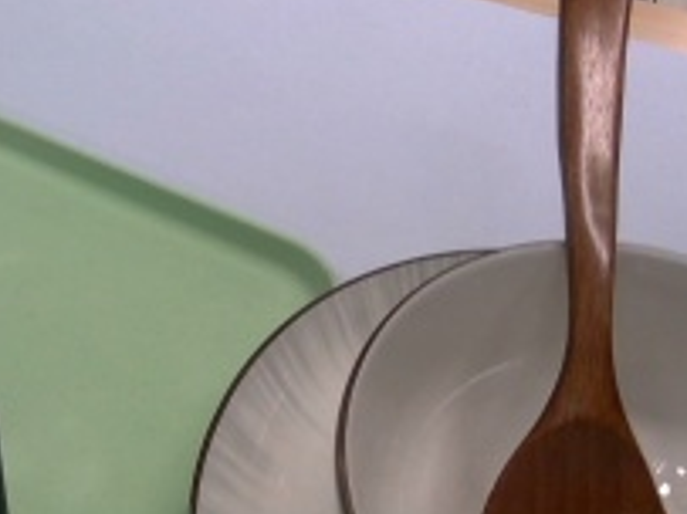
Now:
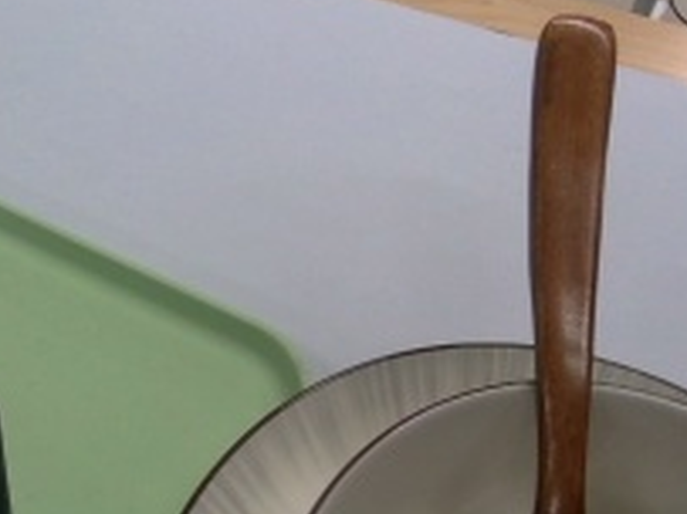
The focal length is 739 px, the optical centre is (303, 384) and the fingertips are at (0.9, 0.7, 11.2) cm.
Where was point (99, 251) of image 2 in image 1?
[138, 177]
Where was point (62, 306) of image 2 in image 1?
[101, 227]
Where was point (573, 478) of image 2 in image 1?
[602, 318]
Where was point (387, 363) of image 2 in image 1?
[416, 264]
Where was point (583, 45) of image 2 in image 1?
out of view
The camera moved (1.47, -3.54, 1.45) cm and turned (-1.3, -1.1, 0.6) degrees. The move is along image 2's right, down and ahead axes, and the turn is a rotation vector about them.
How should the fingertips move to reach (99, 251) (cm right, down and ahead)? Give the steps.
Same point in image 1: (138, 177)
Lens distortion: small
With the camera's turn undone = (138, 177) rotated by (1.3, 1.1, -0.6) degrees = (150, 161)
Disparity in y = 161 - 251 = -90 px
Pixels from centre = 161 - 384 = -223 px
Depth = (focal length · move down - pixels from centre · move ahead) / disparity = (739 · (-3.54) - (-223) · 1.45) / (-90) = (-2616.06 - (-323.35)) / (-90) = -2292.71 / (-90) = 25.5 cm
Right of the camera = (x - centre x) · depth / focal length = (99 - 303) · 25.5 / 739 = -7.0 cm
Down from the camera = (y - centre y) · depth / focal length = (251 - 384) · 25.5 / 739 = -4.6 cm
From the fingertips = (right, down, depth) - fingertips = (-7.0, -4.6, 25.5) - (0.9, 0.7, 11.2) = (-7.9, -5.3, 14.3) cm
Between the fingers? no
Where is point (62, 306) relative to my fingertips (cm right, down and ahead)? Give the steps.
Same point in image 1: (101, 227)
Lens distortion: small
With the camera's turn undone = (101, 227) rotated by (1.3, 1.1, -0.6) degrees = (113, 212)
Disparity in y = 212 - 306 = -94 px
Pixels from centre = 212 - 384 = -172 px
Depth = (focal length · move down - pixels from centre · move ahead) / disparity = (739 · (-3.54) - (-172) · 1.45) / (-94) = (-2616.06 - (-249.4)) / (-94) = -2366.66 / (-94) = 25.2 cm
Right of the camera = (x - centre x) · depth / focal length = (62 - 303) · 25.2 / 739 = -8.2 cm
Down from the camera = (y - centre y) · depth / focal length = (306 - 384) · 25.2 / 739 = -2.7 cm
From the fingertips = (right, down, depth) - fingertips = (-8.2, -2.7, 25.2) - (0.9, 0.7, 11.2) = (-9.1, -3.4, 14.0) cm
Between the fingers? no
